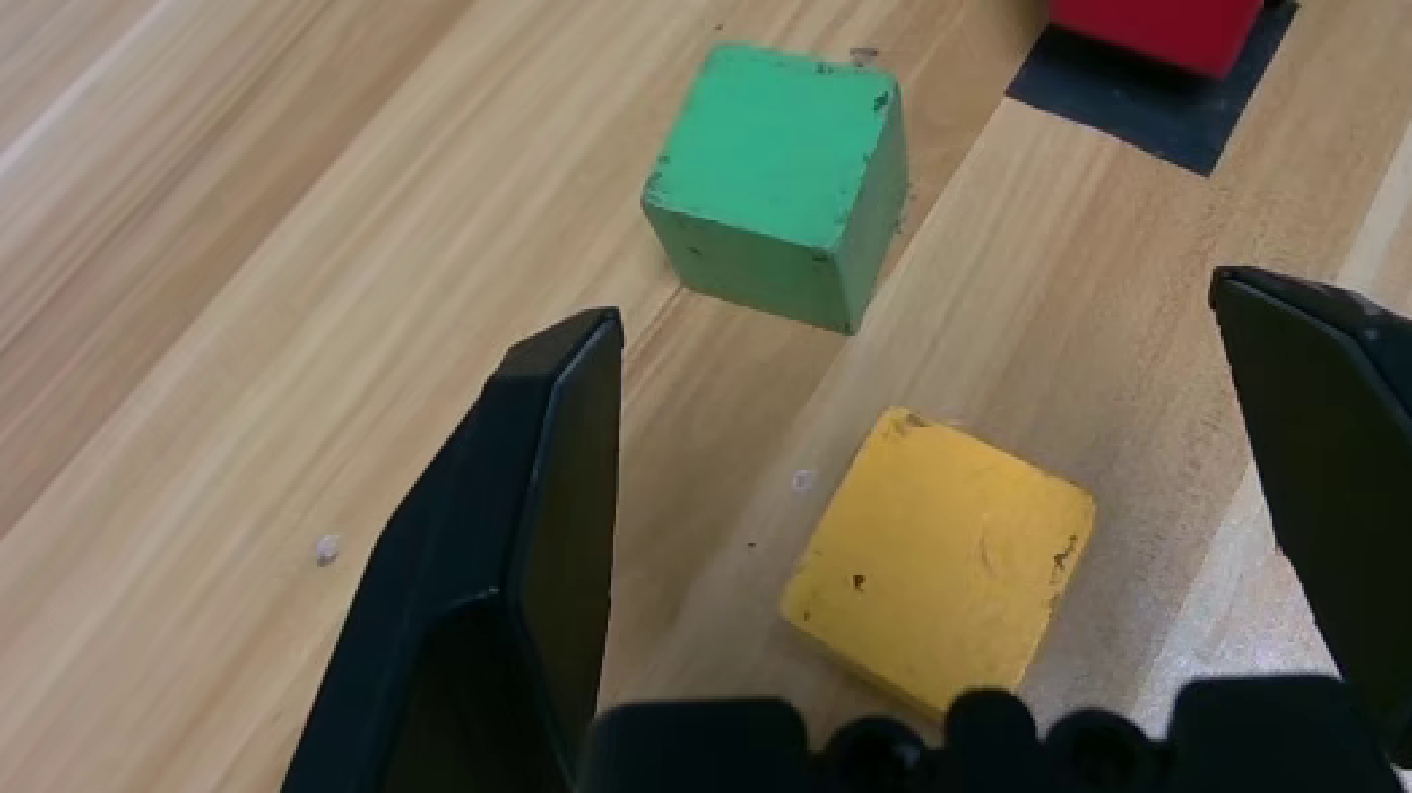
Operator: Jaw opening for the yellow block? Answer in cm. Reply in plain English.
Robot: Just about 3.9 cm.
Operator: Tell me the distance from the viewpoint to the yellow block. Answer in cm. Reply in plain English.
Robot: Close to 16.8 cm.
